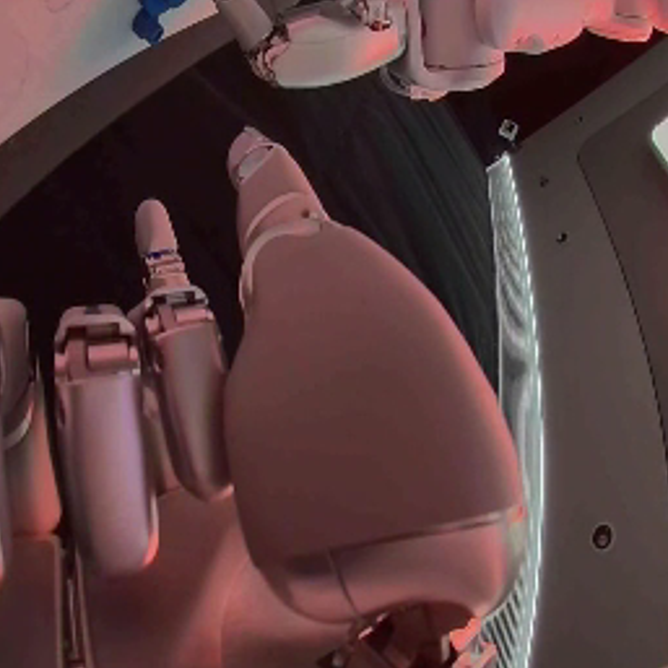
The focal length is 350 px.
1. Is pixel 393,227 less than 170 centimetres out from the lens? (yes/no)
yes
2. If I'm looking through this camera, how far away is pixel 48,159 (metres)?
It's roughly 0.225 metres from the lens.
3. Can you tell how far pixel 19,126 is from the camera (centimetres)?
It's 15.2 centimetres away.
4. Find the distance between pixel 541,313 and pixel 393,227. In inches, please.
Estimated: 65.6 inches.
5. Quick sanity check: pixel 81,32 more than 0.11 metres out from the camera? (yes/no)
yes
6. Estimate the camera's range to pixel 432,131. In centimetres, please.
Maybe 194.8 centimetres.
